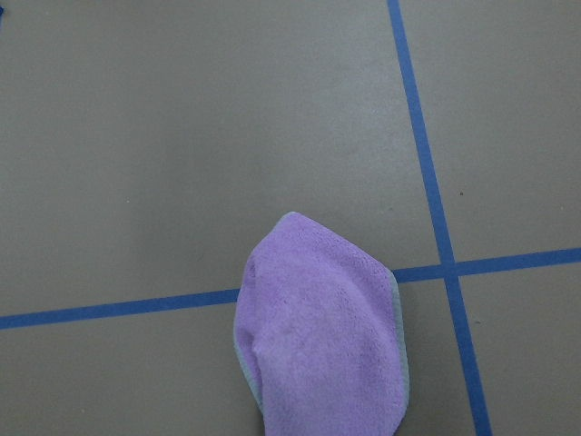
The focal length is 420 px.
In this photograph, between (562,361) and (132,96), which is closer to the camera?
(562,361)

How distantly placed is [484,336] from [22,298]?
358mm

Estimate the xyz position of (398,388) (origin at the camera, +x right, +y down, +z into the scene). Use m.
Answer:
(0.070, 0.112, 0.275)

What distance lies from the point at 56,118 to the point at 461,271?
377 millimetres

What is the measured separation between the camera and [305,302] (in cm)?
24.6

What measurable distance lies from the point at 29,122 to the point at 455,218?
38.8cm

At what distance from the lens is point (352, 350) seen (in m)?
0.266

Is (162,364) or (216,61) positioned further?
(216,61)

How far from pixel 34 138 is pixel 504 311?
421 millimetres

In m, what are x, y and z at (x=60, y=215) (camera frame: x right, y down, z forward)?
(-0.199, -0.001, 0.360)

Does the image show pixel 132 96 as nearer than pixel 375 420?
No

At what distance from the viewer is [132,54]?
402 millimetres

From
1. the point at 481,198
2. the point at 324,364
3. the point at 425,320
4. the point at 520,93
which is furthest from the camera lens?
the point at 520,93

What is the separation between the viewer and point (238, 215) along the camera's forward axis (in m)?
0.340

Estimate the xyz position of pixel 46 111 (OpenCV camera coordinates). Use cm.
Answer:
(-23.1, -9.9, 39.5)

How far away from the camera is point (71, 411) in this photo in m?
0.312

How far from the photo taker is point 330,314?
0.259 metres

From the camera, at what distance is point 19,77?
0.411 m

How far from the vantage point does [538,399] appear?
276 mm

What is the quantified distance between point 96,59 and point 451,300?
15.12 inches

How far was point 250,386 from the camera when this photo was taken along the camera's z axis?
0.298m

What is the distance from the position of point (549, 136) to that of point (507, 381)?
0.188 m

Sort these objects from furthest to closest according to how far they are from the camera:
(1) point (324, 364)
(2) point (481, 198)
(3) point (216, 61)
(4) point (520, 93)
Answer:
(3) point (216, 61)
(4) point (520, 93)
(2) point (481, 198)
(1) point (324, 364)
